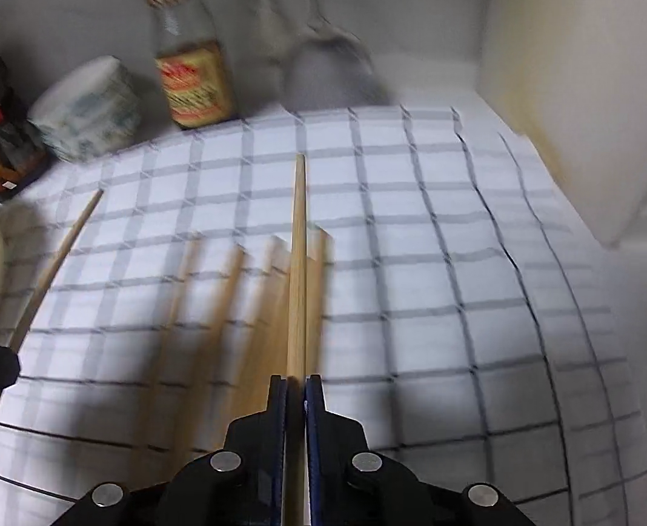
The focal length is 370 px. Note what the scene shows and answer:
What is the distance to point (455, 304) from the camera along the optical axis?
0.219 meters

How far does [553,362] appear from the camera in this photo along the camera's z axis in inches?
7.43

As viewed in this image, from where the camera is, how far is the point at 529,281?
22.8cm

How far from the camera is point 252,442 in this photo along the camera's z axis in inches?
3.11

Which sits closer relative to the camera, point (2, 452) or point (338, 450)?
point (338, 450)

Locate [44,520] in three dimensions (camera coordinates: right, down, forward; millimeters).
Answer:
(-165, 149, 134)

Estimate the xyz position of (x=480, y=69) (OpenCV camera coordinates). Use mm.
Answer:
(198, -244, 391)

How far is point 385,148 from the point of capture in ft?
1.014

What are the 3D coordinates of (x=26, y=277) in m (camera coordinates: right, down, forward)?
(-0.264, 0.005, 0.257)

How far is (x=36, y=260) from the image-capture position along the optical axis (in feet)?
0.886

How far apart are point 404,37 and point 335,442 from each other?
1.445 ft

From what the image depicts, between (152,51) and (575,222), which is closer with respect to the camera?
(575,222)

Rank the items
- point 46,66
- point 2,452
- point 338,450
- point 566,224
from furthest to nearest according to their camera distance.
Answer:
point 46,66 → point 566,224 → point 2,452 → point 338,450

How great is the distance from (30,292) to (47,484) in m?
0.168

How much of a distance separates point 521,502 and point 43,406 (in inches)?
11.66

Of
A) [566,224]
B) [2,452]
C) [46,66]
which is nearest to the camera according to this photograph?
[2,452]

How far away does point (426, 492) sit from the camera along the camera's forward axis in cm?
6.2

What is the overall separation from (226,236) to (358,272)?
10.1cm

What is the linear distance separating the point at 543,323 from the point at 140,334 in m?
0.260

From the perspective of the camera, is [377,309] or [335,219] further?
[335,219]

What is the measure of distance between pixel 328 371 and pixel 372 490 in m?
0.134

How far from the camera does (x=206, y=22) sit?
0.283m

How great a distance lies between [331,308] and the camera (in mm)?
224
